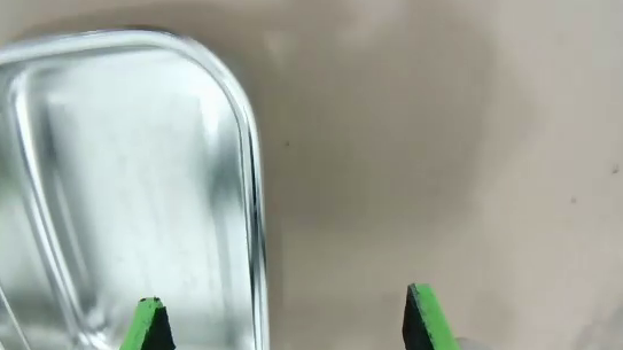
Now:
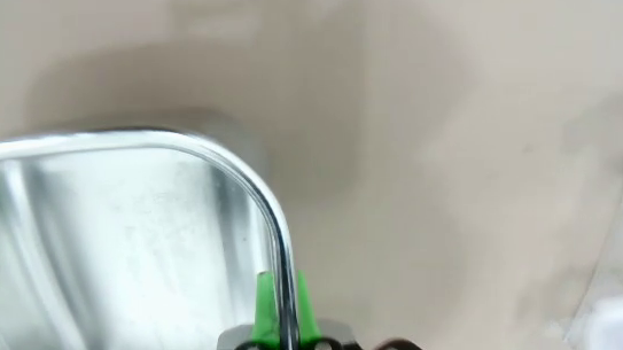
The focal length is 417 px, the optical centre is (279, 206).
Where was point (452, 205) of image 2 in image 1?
[533, 231]
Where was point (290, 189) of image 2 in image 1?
[356, 203]
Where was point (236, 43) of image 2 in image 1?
[306, 18]
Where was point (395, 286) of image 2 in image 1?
[458, 319]
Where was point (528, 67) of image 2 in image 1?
out of view
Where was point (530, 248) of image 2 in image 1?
[601, 281]
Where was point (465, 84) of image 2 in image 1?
[563, 92]
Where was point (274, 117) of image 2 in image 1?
[346, 114]
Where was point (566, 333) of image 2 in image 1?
out of view
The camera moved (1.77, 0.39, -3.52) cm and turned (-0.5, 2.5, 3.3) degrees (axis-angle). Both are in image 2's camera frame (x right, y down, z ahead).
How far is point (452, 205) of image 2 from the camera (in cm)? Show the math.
In image 1: (533, 231)
Lens distortion: too large to triangulate
Depth ≈ 20.2 cm
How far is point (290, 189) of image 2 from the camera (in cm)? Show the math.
In image 1: (356, 203)
Lens distortion: small
Without the rotation = (356, 203) rotated by (0.5, -2.5, -3.3) degrees = (337, 196)
Parallax in x = 337 − 290 = 47 px
Pixels from centre = 337 − 279 = 58 px
Depth = (focal length × move right − pixels from centre × move ahead) / parallax = (417 × 1.77 − 58 × (-3.52)) / 47 = (738.09 − (-204.16)) / 47 = 942.25 / 47 = 20.0 cm
